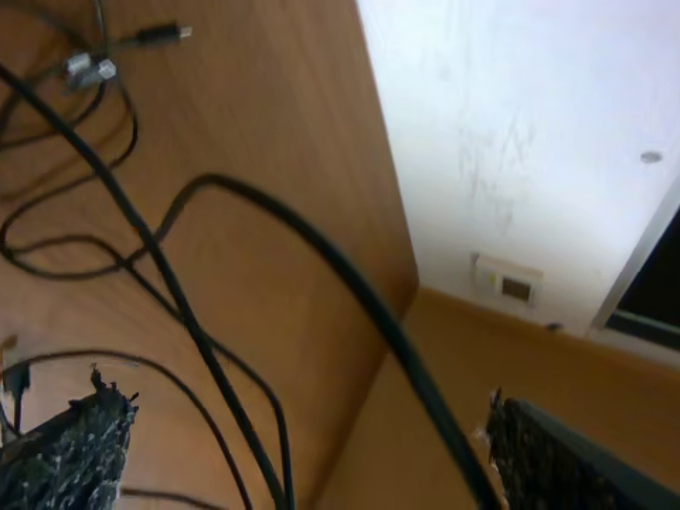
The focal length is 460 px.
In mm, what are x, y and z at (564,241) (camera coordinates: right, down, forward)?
(351, -21, 732)

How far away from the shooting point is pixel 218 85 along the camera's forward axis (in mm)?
378

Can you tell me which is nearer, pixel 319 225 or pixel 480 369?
pixel 319 225

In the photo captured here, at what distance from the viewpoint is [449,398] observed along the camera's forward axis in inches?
40.00

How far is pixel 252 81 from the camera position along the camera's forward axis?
1.351ft

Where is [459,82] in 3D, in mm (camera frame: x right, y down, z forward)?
(143, -207, 558)

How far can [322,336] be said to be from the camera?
0.715 meters

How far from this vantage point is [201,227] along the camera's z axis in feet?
1.347

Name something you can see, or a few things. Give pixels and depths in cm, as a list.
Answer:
- wall [506,115]: 56.8 cm
- small plate [512,284]: 92.2 cm

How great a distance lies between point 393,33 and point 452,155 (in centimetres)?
20.6

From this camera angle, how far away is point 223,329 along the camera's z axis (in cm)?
48.5

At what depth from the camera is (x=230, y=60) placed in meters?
0.380

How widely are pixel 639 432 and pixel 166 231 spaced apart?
0.964m

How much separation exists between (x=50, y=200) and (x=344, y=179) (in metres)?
0.396

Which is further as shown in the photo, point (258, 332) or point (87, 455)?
point (258, 332)

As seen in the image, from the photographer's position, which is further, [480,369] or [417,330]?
[417,330]

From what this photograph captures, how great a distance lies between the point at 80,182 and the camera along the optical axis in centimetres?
29.7

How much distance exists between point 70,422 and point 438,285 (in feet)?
3.487
